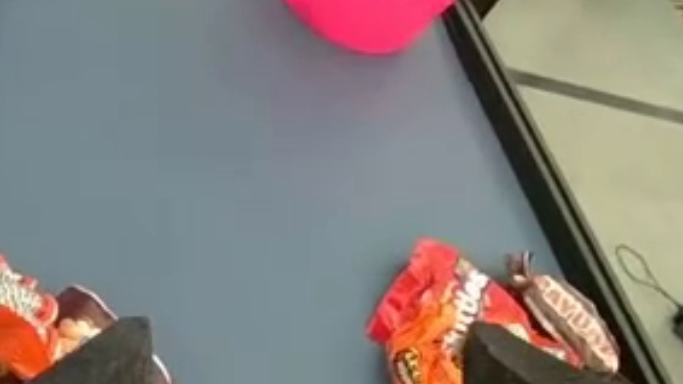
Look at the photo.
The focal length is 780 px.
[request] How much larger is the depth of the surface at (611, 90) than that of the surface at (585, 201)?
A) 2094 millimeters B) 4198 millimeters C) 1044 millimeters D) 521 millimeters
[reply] D) 521 millimeters
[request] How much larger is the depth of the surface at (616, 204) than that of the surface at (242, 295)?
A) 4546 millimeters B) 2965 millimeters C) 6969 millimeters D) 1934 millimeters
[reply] D) 1934 millimeters
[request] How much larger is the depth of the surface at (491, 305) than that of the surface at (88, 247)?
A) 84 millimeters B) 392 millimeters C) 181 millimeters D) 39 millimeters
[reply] A) 84 millimeters
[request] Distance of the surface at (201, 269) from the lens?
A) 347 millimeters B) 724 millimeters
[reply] A) 347 millimeters
